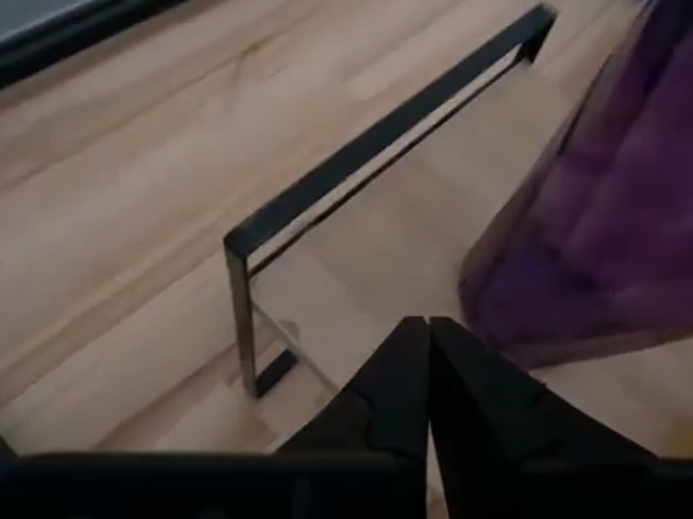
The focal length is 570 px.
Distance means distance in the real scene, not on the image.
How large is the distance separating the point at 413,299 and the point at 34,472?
194 millimetres

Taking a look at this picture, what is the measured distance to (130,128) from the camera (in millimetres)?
381

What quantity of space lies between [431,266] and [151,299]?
0.615 ft

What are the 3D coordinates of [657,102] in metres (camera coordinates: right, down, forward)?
(0.060, -0.030, 0.105)

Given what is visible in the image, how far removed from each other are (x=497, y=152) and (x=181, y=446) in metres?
0.23

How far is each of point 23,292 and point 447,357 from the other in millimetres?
312

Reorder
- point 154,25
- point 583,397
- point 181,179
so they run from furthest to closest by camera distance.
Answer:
point 154,25 > point 181,179 > point 583,397

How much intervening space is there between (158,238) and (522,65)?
0.24 m

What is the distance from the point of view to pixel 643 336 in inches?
5.72

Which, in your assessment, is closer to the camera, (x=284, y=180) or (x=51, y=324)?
(x=51, y=324)

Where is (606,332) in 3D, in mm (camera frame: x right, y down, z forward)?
(73, 21, 154)

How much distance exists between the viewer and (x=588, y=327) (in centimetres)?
15.8

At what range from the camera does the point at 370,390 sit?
74mm

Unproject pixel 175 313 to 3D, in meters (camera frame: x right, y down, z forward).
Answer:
(-0.100, 0.032, 0.342)

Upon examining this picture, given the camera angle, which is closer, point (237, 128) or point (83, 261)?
point (83, 261)

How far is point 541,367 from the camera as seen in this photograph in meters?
0.22

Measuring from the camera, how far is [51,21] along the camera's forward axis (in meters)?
0.39

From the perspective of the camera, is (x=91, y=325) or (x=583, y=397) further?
(x=91, y=325)

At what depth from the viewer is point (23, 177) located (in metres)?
0.35

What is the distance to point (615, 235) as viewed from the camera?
131mm

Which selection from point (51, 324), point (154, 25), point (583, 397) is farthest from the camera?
point (154, 25)

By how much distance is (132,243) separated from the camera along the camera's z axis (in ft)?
1.15

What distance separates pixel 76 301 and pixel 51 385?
0.05m
